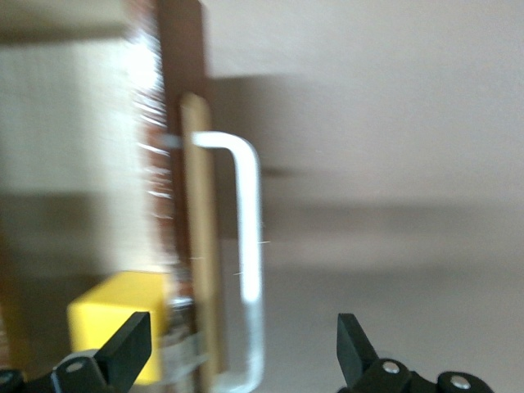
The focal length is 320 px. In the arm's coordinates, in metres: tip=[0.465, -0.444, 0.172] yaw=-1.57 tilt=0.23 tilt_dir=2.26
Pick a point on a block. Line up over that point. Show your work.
Block: pixel (111, 318)
Spot straight below the gripper: (284, 219)
Gap right in the picture ≈ -0.077 m
Gap up in the picture ≈ -0.006 m
Picture right, in the arm's axes = (cos(yaw), sin(yaw)) = (cos(-1.57), sin(-1.57)) = (0.001, -1.000)
Picture up, in the arm's axes = (-sin(yaw), cos(yaw)) = (1.000, 0.001)
Move = gap right × picture right + gap up × picture up = -0.077 × (0.001, -1.000) + (-0.006) × (1.000, 0.001) = (-0.006, 0.077) m
Target = tip + move = (0.465, -0.444) + (-0.006, 0.077) = (0.459, -0.367) m
Distance to move = √((-0.006)² + 0.077²) = 0.077 m
Lined up before the move (within 0.02 m)? 0.077 ≥ 0.02, so no
